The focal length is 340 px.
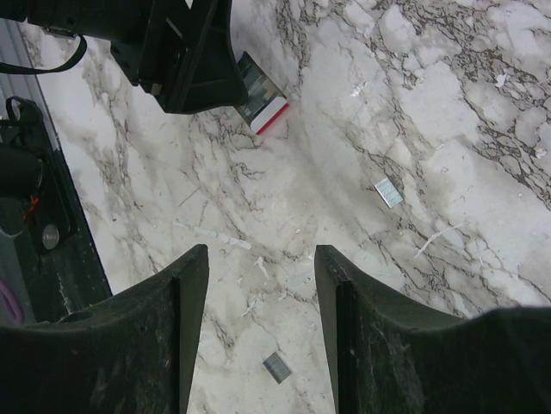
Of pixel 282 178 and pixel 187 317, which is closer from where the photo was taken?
pixel 187 317

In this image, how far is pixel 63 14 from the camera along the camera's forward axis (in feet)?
0.596

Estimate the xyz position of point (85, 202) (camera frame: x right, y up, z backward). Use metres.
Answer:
(-0.221, 0.007, -0.389)

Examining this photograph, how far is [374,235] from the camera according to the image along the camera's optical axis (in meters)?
0.256

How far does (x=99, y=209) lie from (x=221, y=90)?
0.214 meters

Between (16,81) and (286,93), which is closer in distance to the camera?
(286,93)

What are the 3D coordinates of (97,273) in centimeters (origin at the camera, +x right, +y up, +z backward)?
(-20.0, -7.2, -37.5)

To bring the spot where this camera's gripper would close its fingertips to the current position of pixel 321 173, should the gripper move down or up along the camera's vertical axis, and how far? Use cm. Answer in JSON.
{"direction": "up", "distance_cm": 4.6}

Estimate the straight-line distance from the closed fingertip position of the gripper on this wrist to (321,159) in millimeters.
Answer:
146

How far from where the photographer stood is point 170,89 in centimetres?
22.7

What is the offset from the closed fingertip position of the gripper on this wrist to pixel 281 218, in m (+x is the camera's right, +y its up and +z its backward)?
(0.010, 0.010, -0.138)

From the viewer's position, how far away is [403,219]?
248 mm

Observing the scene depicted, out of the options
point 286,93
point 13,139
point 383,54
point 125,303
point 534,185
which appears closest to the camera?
point 125,303

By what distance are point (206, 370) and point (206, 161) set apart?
0.633ft

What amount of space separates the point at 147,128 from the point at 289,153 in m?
0.166

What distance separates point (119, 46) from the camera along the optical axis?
233 millimetres

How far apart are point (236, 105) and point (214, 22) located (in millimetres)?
79

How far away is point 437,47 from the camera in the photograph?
24.5 cm

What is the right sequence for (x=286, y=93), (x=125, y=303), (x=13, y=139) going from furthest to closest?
(x=13, y=139), (x=286, y=93), (x=125, y=303)

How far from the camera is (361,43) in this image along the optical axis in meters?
0.269

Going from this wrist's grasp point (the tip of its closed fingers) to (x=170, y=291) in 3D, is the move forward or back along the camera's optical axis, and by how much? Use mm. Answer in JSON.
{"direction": "back", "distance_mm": 56}

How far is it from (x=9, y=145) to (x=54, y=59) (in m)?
0.129

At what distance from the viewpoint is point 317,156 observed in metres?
0.278

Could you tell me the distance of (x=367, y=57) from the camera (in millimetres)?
266

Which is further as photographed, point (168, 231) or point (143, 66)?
point (168, 231)

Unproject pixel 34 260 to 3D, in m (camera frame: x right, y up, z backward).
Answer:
(-0.302, -0.065, -0.416)

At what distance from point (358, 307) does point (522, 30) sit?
0.818 ft
